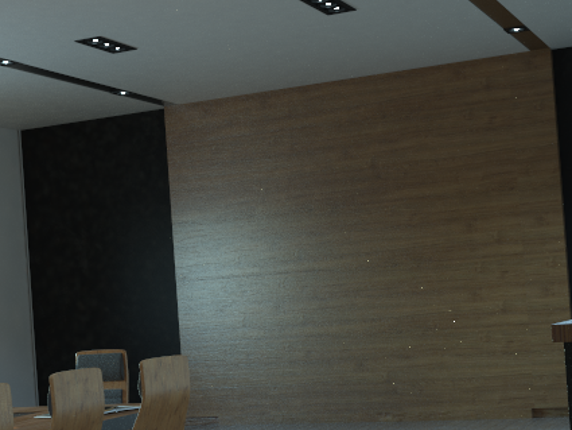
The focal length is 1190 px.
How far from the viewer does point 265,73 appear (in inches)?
488

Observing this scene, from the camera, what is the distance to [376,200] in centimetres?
1289

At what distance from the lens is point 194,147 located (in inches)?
542

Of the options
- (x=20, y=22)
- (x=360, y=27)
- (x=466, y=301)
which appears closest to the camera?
(x=20, y=22)

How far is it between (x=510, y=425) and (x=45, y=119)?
21.2 ft

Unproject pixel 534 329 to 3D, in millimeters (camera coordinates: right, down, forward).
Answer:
(2523, 1166, 12187)

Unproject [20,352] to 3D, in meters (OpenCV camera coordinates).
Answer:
(-3.24, 1.68, 14.39)

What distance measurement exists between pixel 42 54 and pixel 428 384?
525cm

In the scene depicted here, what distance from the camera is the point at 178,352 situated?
545 inches

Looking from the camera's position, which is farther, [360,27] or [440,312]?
[440,312]

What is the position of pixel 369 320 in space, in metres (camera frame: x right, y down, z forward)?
(0.90, 1.13, 12.86)

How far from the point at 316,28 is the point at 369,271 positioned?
3278 mm

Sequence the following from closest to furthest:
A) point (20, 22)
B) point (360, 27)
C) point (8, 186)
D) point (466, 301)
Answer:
point (20, 22), point (360, 27), point (466, 301), point (8, 186)

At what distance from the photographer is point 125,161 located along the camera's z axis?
1422 centimetres

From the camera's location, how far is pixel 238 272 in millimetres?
13481

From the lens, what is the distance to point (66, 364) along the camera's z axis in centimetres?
1444

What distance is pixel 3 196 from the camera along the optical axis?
14.4 metres

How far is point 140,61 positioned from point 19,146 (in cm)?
405

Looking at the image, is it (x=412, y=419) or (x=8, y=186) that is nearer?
(x=412, y=419)

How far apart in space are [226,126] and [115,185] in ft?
5.43

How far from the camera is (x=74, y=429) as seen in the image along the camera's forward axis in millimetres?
5207

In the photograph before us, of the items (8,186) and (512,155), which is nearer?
(512,155)

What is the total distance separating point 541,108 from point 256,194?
3251 mm
